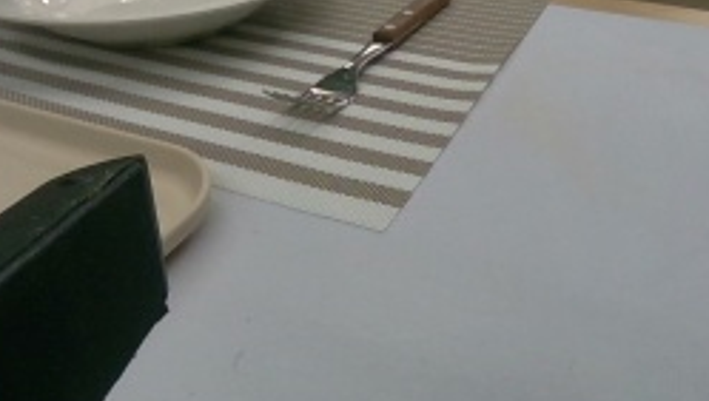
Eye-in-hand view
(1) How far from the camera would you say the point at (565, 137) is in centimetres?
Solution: Close to 26.8 centimetres.
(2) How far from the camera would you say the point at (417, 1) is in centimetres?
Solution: Close to 38.7 centimetres.
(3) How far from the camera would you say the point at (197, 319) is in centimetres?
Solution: Close to 19.3 centimetres.
